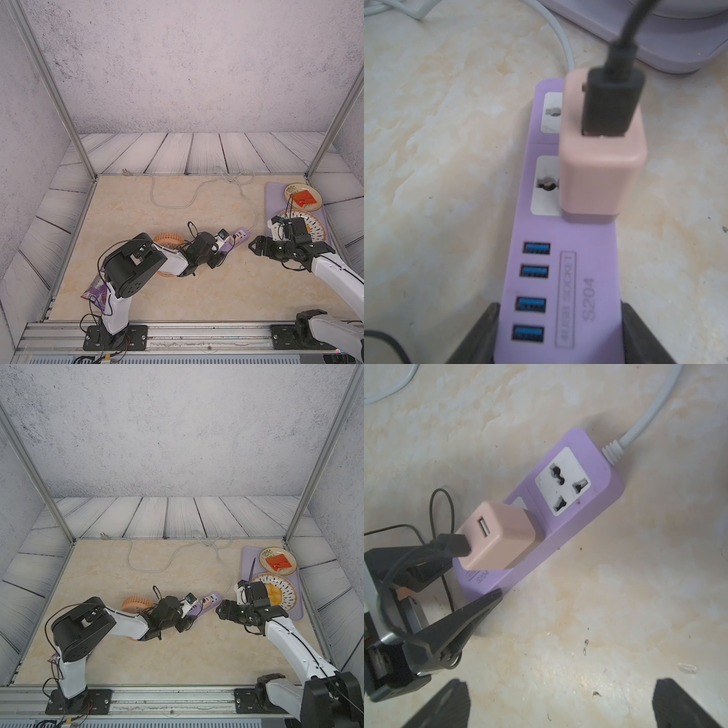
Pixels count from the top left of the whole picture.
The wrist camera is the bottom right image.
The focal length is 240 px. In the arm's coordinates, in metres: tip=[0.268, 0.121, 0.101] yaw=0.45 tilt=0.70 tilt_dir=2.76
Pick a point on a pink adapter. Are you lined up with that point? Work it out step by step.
Pink adapter: pixel (500, 535)
Going straight down, the gripper lands at: (623, 621)
Offset right in the image ≈ -0.054 m
Offset up in the image ≈ 0.055 m
Image right, in the arm's axes = (cos(yaw), sin(yaw)) = (cos(0.45), sin(0.45)) = (0.900, 0.435)
Image up, in the arm's axes = (-sin(yaw), cos(yaw)) = (-0.435, 0.900)
Move = offset right × image right + offset up × image up = -0.054 × (0.900, 0.435) + 0.055 × (-0.435, 0.900) = (-0.073, 0.026) m
New position = tip + move = (0.268, 0.121) + (-0.073, 0.026) = (0.195, 0.147) m
Distance to move = √((-0.073)² + 0.026²) = 0.077 m
Lined up (within 0.02 m)? 0.077 ≥ 0.02, so no
